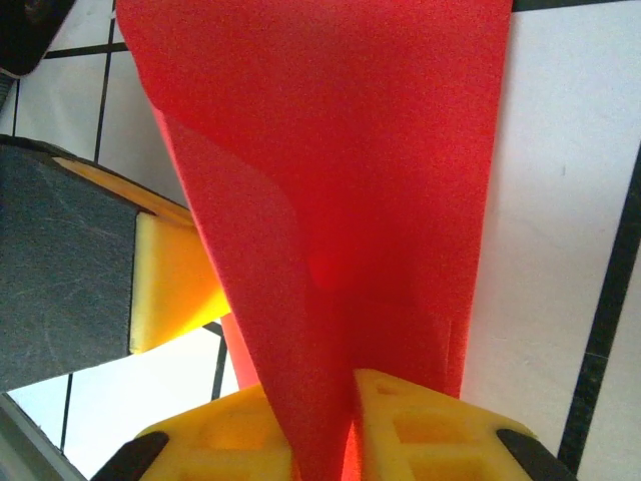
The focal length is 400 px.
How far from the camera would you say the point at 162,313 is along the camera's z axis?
97mm

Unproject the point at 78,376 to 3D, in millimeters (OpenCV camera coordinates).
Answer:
(-118, 64, 191)

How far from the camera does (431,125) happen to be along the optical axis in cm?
9.0

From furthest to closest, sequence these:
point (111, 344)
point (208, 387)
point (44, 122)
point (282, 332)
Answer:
point (44, 122) > point (208, 387) > point (111, 344) > point (282, 332)

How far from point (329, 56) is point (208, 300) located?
0.230 feet

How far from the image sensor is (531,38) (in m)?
0.084

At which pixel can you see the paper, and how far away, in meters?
(341, 150), 0.098 meters

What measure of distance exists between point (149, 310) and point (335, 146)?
0.060 m

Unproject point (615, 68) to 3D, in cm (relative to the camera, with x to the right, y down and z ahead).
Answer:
(5.8, -3.4, 7.6)

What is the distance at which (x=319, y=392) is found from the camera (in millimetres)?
75

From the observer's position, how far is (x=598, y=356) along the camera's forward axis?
77 mm

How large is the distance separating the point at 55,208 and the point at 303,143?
2.34 inches

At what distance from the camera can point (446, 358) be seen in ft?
0.298

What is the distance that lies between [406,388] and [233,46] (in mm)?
89

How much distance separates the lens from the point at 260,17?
0.098 m

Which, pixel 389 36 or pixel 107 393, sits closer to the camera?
pixel 389 36

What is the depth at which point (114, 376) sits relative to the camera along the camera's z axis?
6.83 inches

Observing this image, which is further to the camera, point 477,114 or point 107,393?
point 107,393
